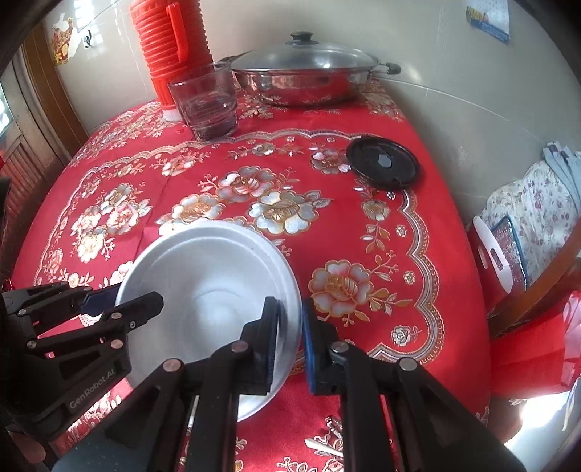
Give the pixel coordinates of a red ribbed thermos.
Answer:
[170,47]

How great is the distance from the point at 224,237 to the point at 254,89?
28.4 cm

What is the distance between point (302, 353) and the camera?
0.463 feet

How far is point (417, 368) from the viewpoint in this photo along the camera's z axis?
61 millimetres

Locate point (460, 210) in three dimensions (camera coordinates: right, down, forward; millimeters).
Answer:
(766, -156, 769)

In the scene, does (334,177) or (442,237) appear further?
(334,177)

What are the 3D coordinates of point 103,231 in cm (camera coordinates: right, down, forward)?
(-23.8, -1.8, 21.6)

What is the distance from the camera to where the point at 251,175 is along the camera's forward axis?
235 millimetres

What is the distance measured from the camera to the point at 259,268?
0.469ft

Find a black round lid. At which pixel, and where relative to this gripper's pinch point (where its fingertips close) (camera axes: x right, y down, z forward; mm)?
(382, 163), offset (101, -125, 86)

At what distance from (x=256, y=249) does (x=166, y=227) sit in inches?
5.02

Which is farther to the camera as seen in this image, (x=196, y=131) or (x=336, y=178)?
(x=196, y=131)

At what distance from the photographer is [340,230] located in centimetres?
18.9

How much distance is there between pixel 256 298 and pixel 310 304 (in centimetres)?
5.0

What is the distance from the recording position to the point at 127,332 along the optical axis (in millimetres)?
98

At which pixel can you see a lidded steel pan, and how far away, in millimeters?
(305,76), 242 millimeters

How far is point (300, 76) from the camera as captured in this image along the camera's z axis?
0.800 ft

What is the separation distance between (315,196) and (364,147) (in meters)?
0.091

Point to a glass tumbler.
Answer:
(204, 101)

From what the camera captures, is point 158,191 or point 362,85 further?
point 362,85

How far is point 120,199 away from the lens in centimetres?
24.2
